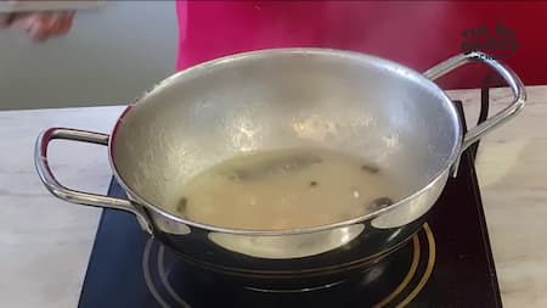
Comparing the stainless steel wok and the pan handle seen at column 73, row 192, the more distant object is the stainless steel wok.
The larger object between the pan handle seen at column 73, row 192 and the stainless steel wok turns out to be the stainless steel wok.
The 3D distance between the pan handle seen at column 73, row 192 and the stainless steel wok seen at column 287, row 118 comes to 26.6 centimetres.
